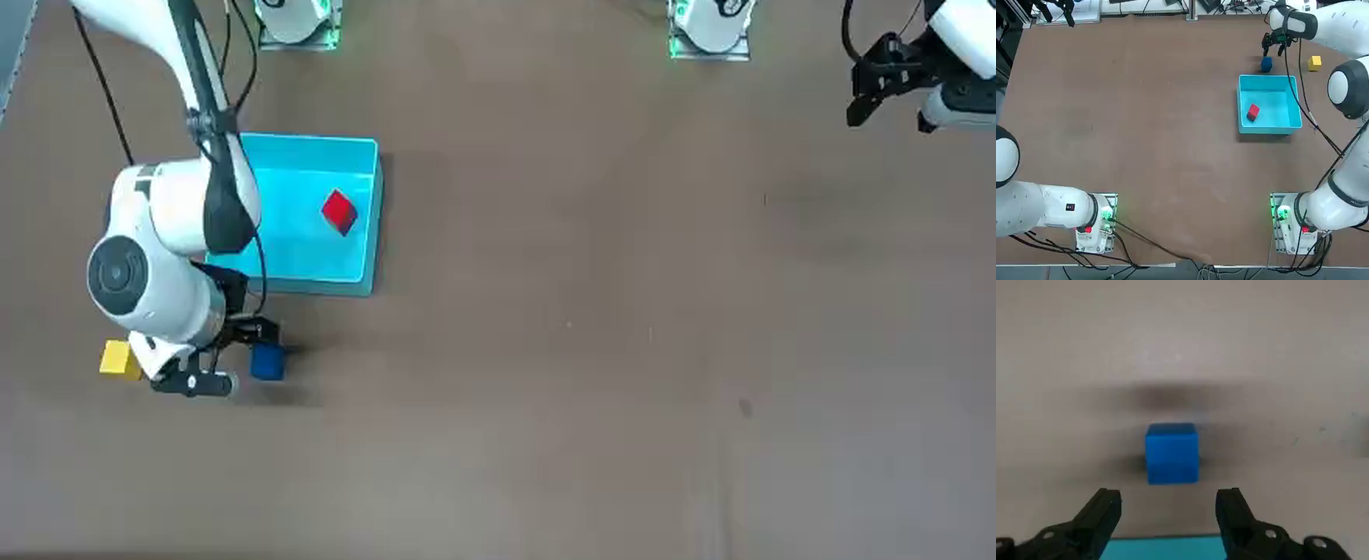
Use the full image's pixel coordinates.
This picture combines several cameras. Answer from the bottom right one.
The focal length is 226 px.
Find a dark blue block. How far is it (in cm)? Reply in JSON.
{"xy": [1172, 452], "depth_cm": 20.8}
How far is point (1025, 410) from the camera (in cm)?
23.9
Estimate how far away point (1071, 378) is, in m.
0.235
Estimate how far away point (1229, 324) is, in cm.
23.3
